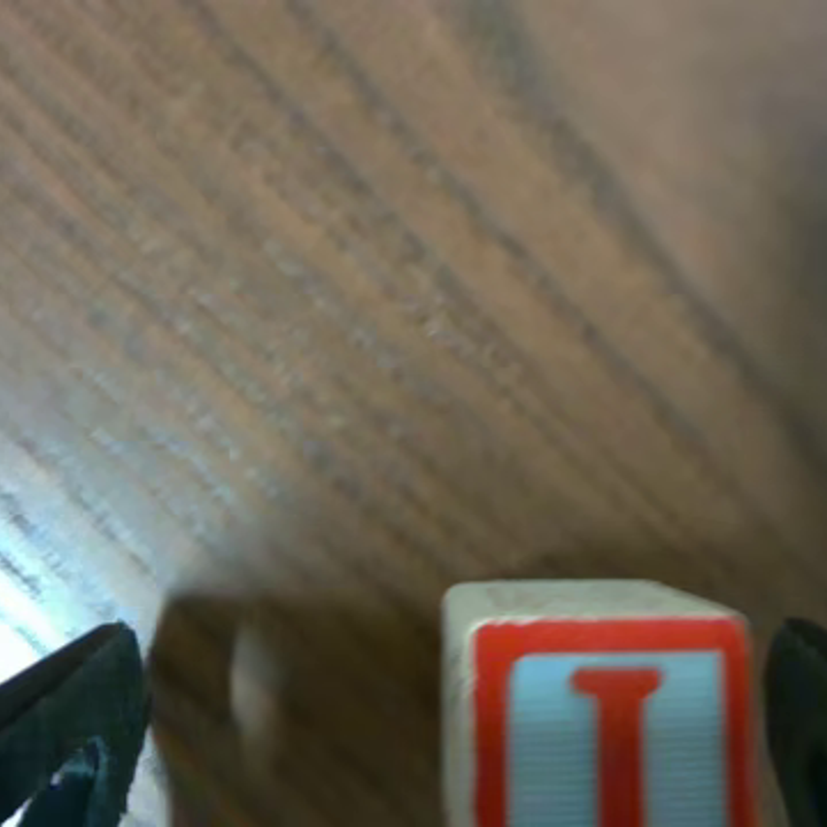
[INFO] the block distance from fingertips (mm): 25
